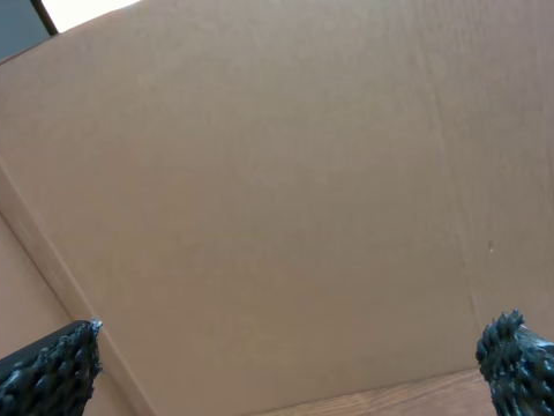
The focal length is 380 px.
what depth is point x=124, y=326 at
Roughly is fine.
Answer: About 29 in.
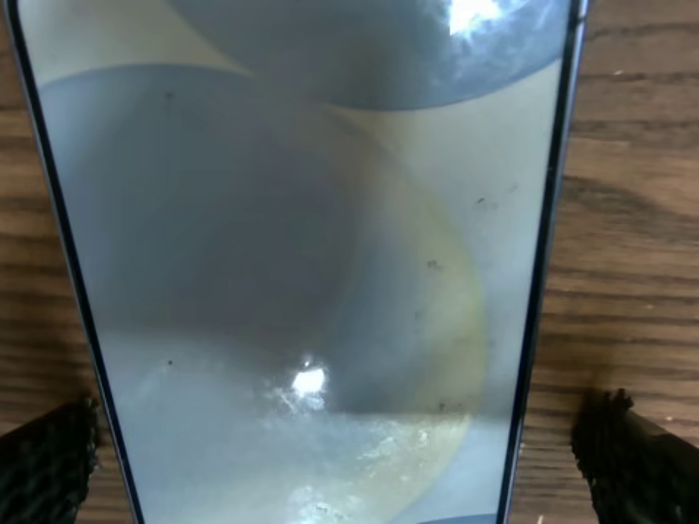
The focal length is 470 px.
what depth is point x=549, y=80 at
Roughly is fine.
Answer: About 3 in.
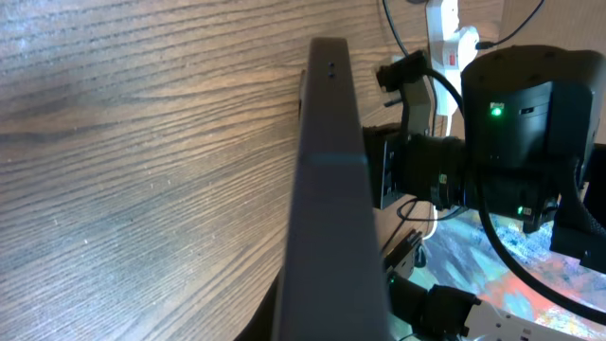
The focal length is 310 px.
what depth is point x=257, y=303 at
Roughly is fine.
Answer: About 14 in.
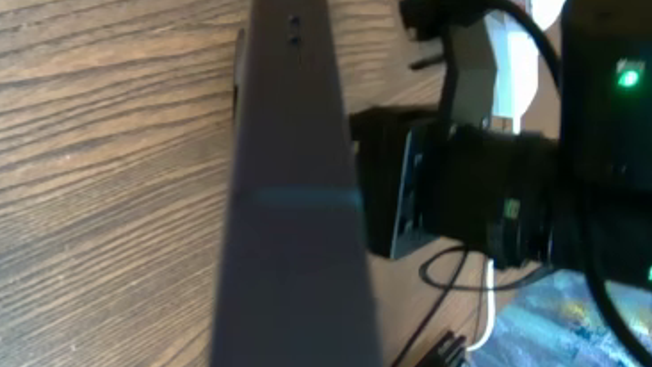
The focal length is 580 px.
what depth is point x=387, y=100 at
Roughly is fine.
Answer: About 18 in.
